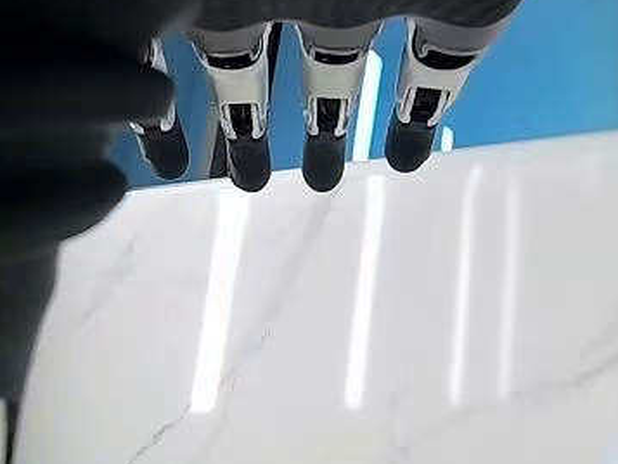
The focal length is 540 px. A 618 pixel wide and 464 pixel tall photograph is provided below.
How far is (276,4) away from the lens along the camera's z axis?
3.38 inches

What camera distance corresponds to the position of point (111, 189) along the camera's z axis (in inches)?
2.68

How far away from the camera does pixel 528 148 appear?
810 millimetres

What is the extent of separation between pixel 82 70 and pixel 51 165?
0.034ft

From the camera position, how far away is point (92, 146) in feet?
0.20

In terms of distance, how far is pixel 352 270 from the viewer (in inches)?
36.50

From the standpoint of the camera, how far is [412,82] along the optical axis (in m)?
0.15

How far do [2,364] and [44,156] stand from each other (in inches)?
1.03

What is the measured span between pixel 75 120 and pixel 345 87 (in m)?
0.11

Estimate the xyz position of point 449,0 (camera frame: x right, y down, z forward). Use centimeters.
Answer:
(2.2, -3.7, 9.0)

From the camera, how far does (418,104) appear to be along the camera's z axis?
15.8 centimetres

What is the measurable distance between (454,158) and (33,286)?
85.2 centimetres

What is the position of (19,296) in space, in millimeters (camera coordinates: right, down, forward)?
(-33, 8, 60)

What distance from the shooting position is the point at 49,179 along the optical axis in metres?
0.06

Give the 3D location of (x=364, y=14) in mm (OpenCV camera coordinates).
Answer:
(9, -35, 91)

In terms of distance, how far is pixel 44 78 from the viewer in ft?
0.16
